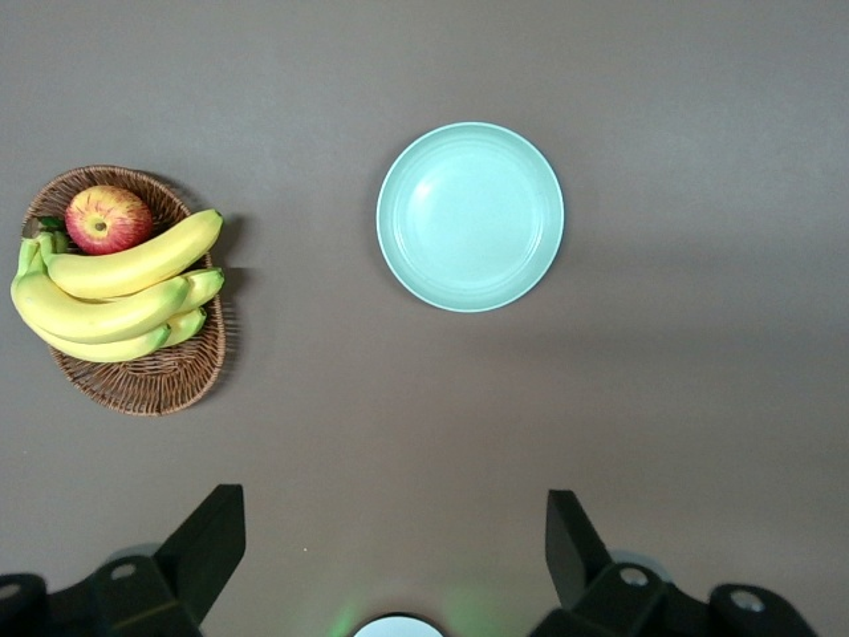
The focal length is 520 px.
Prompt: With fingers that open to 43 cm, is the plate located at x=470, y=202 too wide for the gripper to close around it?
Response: No

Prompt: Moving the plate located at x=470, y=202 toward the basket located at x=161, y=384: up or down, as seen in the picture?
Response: down

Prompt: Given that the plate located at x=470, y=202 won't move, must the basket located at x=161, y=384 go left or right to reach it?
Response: right

